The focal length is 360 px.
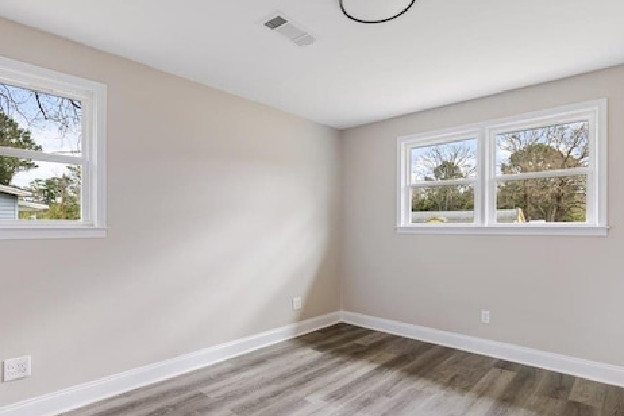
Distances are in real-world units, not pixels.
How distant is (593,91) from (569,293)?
1.69 m

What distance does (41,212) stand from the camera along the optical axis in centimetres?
236

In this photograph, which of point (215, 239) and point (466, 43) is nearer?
point (466, 43)

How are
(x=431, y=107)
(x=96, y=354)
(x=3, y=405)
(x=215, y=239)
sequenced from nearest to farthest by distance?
(x=3, y=405) → (x=96, y=354) → (x=215, y=239) → (x=431, y=107)

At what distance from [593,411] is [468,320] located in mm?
1241

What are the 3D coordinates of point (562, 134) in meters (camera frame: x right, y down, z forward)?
(2.21, -0.64, 3.20)

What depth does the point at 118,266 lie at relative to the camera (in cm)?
261

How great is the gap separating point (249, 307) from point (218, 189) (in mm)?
1208

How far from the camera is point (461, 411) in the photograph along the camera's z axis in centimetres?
240

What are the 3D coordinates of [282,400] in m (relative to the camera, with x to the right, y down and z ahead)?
(-0.21, 1.38, 2.51)

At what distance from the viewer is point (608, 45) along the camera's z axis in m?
2.56

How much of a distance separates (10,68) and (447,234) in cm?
383

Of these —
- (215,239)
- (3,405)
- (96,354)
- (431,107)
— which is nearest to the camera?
(3,405)

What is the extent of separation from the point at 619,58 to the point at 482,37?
1.21m

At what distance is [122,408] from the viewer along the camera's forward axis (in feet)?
7.75

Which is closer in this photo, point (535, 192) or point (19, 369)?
point (19, 369)

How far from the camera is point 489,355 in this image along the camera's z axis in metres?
3.39

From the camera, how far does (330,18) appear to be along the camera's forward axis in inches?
87.8

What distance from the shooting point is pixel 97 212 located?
2531 mm

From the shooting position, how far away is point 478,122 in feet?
11.7

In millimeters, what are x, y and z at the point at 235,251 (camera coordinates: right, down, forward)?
(-745, 430, 3418)

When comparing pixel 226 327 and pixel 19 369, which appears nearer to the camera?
pixel 19 369

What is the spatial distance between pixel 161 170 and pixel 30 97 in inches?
37.3
